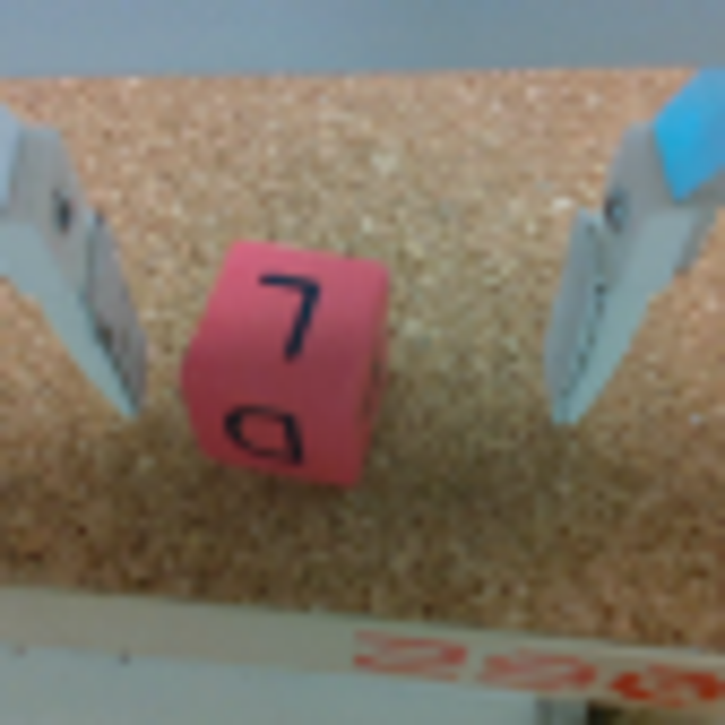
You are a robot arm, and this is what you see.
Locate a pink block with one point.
(297, 358)
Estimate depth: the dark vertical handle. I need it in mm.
I don't see any dark vertical handle in this image.
